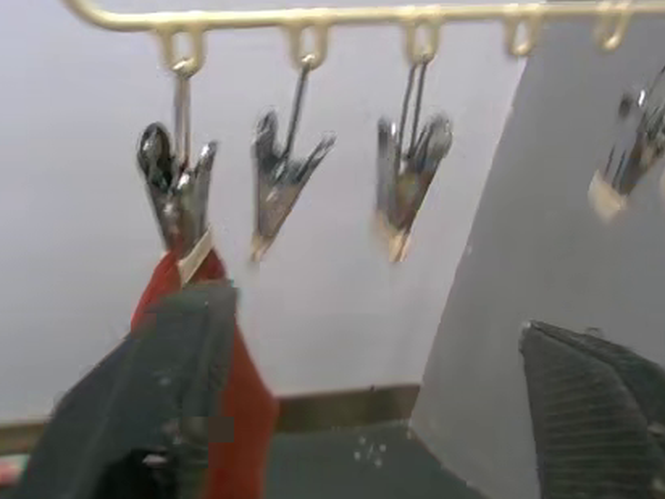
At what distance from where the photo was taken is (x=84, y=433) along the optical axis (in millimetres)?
62

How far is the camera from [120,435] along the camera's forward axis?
0.062m

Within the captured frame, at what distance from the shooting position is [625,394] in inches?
2.90

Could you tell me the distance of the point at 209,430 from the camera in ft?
0.226

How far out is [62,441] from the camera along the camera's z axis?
62 mm

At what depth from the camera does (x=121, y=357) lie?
0.073 meters

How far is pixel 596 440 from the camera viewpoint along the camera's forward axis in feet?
0.250

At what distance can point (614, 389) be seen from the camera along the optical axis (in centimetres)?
7.6
